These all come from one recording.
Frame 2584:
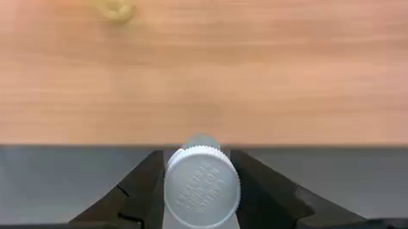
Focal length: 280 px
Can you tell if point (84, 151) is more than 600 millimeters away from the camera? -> No.
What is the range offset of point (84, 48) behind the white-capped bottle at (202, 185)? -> Approx. 100 millimeters.
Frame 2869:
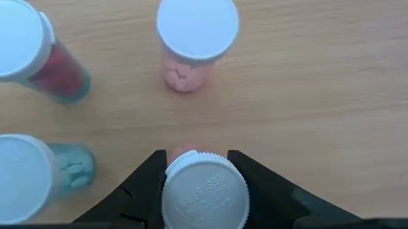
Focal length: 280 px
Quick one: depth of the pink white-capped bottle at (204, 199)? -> Approx. 83 millimeters.
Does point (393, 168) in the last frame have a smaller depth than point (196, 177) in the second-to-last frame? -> No.
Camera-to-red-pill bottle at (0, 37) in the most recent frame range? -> Approx. 81 millimeters.
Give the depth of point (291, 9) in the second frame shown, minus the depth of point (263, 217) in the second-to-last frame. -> 83 millimeters.
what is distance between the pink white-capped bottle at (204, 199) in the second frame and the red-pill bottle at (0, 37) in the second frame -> Approx. 79 millimeters.
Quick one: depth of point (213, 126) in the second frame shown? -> Approx. 150 millimeters.
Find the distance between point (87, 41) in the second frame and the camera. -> Approx. 146 millimeters.
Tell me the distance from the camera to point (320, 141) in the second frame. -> Approx. 157 millimeters.
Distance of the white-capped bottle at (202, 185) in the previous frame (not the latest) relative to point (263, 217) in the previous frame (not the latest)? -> Approx. 24 millimeters.
